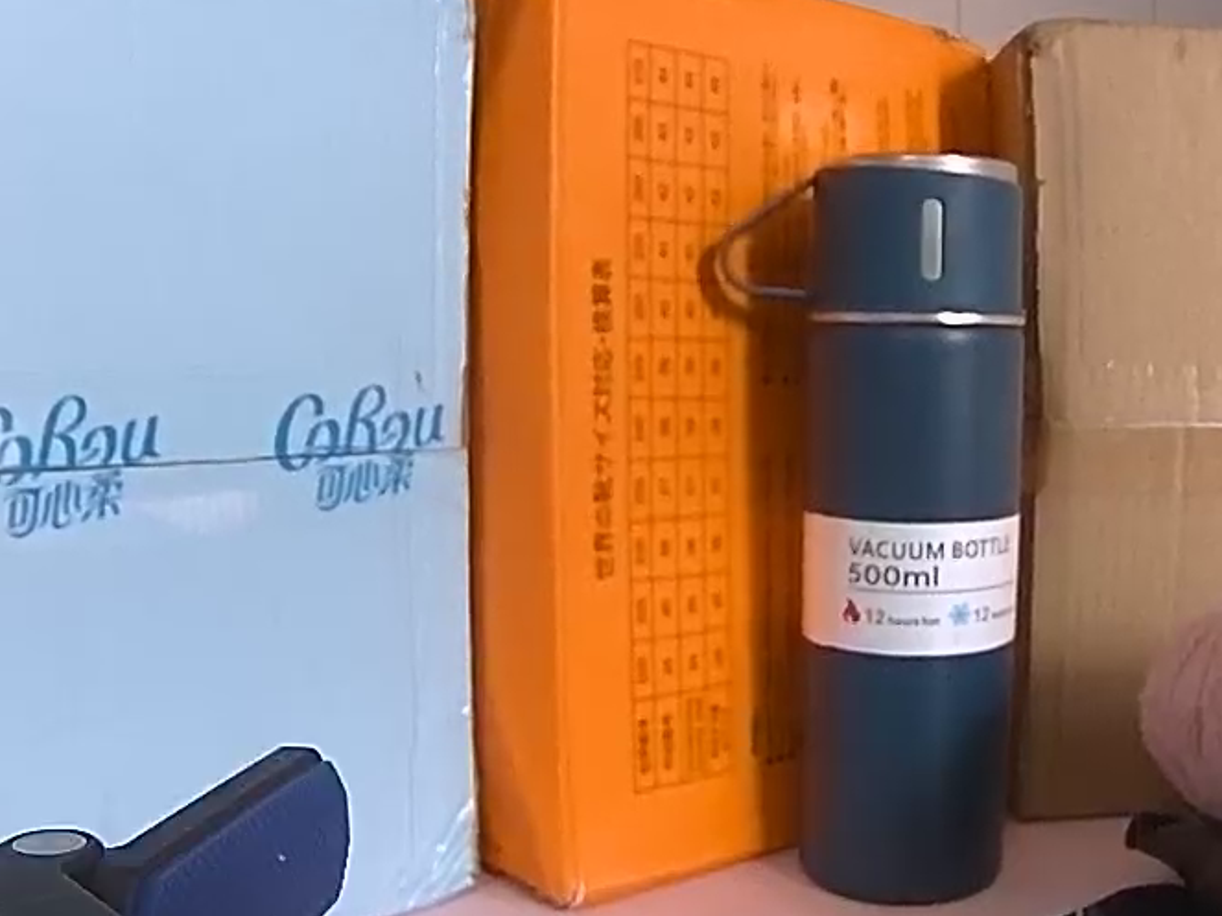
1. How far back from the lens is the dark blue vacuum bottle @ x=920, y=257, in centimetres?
Approximately 38.0 centimetres.
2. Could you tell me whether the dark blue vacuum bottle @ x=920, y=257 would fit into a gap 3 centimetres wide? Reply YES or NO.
NO.
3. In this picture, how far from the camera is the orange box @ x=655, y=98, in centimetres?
Estimated at 39.7 centimetres.
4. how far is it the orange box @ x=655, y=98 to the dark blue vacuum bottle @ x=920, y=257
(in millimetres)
Just about 92 millimetres.
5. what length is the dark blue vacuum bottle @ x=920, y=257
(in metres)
About 0.218 metres, I think.
